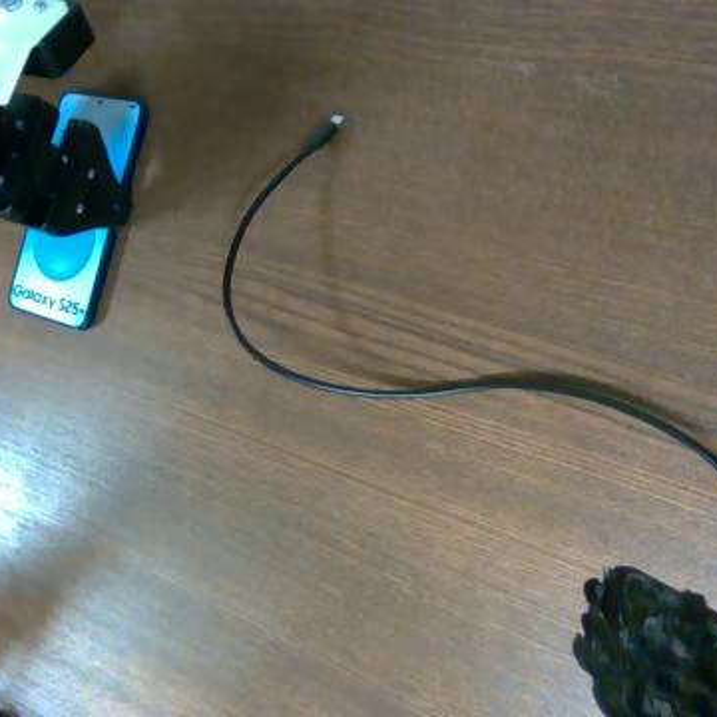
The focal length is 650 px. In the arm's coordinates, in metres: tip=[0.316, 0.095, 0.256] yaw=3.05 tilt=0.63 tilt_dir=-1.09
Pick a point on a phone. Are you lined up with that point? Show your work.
Phone: pixel (62, 267)
Going straight down, the gripper lands at: (478, 465)
Error right in the image ≈ -0.271 m
Error up in the image ≈ 0.123 m
Image right, in the arm's axes = (cos(yaw), sin(yaw)) = (cos(3.05), sin(3.05)) = (-0.996, 0.091)
Image up, in the arm's axes = (-sin(yaw), cos(yaw)) = (-0.091, -0.996)
Move = error right * image right + error up * image up = -0.271 * (-0.996, 0.091) + 0.123 * (-0.091, -0.996) = (0.259, -0.147) m
Goal = tip + move = (0.316, 0.095) + (0.259, -0.147) = (0.575, -0.052) m
Distance to move = sqrt(0.259^2 + (-0.147)^2) = 0.298 m
Lined up (within 0.02 m)? 0.298 >= 0.02, so no
